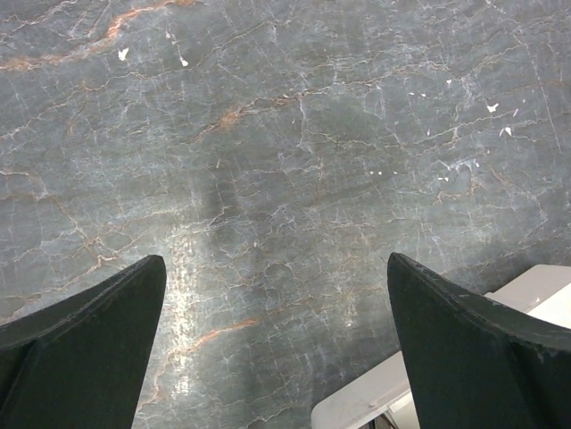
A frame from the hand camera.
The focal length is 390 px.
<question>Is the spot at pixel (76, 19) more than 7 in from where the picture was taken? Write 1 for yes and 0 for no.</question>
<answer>1</answer>
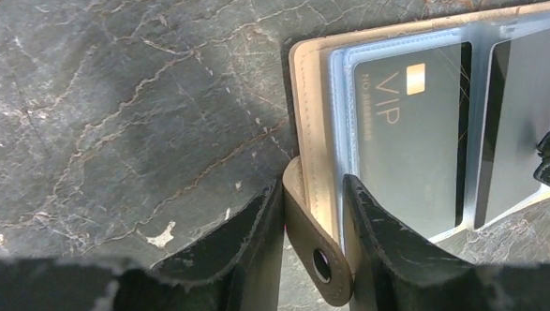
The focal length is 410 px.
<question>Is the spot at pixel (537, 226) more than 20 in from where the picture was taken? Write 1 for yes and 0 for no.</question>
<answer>0</answer>
